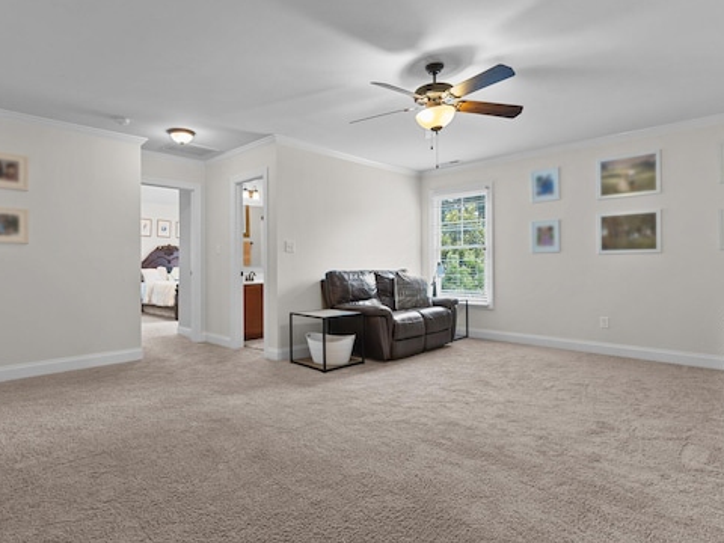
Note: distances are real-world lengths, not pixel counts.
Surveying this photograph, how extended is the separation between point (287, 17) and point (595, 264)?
14.6 feet

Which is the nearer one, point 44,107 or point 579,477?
point 579,477

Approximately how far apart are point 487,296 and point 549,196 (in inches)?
59.1

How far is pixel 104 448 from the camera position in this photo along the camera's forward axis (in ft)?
8.05

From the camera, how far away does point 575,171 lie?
18.3 feet

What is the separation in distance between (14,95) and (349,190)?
142 inches

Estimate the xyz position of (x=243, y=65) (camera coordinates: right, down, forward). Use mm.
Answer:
(-854, -1473, 3147)

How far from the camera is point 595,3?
8.51 feet

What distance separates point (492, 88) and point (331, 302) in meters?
2.78

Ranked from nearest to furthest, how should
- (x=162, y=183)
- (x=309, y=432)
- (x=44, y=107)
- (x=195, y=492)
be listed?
(x=195, y=492) < (x=309, y=432) < (x=44, y=107) < (x=162, y=183)

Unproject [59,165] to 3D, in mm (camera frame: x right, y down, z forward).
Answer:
(-2959, -1040, 4135)

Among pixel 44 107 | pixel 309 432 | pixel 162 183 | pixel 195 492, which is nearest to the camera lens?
pixel 195 492

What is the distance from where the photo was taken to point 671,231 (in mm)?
4988

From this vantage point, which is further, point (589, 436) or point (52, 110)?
point (52, 110)

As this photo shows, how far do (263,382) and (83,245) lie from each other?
2336 millimetres

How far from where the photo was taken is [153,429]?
2770mm

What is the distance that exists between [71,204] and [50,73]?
4.99ft

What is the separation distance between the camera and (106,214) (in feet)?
14.7

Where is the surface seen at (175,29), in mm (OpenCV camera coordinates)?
(-1131, -1465, 2619)

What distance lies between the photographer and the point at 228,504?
1930 millimetres

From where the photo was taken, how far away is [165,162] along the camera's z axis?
5.49 meters

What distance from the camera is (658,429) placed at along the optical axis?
9.96 feet
